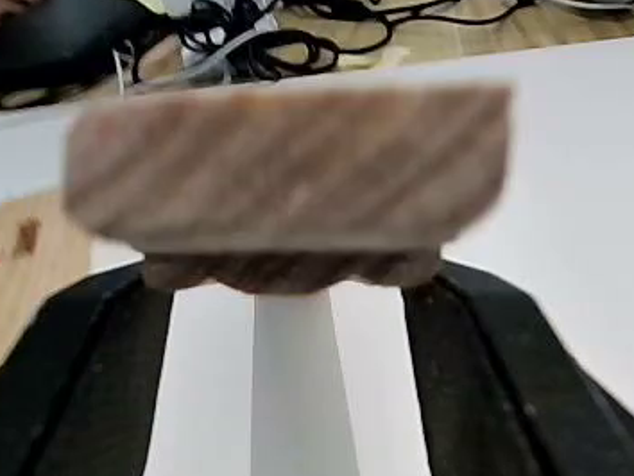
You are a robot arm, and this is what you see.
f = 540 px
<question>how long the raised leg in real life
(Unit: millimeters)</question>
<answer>52 mm</answer>
